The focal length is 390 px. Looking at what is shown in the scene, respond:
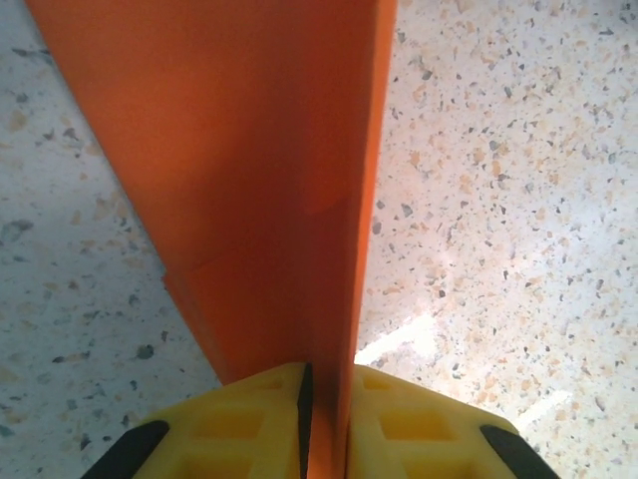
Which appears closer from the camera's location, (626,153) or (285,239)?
(285,239)

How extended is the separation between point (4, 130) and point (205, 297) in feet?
0.173

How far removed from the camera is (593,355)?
12.6 centimetres

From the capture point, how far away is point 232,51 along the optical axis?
88mm

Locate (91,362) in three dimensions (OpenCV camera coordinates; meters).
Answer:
(-0.050, 0.027, 0.084)

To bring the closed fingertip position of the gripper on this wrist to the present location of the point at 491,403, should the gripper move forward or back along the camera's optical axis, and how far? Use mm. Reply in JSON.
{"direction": "forward", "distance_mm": 22}

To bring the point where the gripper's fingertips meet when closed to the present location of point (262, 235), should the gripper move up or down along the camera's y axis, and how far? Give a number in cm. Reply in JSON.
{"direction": "up", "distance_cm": 3.5}

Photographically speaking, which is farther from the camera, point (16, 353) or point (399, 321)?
point (399, 321)

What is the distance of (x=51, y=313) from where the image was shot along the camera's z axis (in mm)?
82

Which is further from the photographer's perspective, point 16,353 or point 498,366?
point 498,366

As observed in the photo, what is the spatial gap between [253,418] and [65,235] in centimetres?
5.5

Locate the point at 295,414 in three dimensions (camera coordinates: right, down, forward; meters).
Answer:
(-0.004, 0.030, 0.066)

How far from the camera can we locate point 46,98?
7.9cm

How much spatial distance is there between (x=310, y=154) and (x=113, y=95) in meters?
0.045

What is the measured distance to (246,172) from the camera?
0.301 feet

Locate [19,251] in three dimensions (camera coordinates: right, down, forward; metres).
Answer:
(-0.062, 0.003, 0.079)

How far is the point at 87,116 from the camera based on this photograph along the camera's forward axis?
8.0cm

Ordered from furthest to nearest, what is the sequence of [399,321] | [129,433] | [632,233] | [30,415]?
[632,233]
[399,321]
[30,415]
[129,433]

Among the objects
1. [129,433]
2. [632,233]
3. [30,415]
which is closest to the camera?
[129,433]

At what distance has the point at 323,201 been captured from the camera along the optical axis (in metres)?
0.097

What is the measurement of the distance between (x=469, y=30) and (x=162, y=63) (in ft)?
0.264

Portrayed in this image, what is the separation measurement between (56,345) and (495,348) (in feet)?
0.374

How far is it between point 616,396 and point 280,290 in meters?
0.122

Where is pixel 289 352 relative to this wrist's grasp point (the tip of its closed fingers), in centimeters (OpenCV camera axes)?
(-0.9, -0.6, 0.3)

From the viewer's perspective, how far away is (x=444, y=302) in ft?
0.356

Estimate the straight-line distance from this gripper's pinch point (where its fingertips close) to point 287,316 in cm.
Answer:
1.8

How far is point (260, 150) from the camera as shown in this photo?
3.63 inches
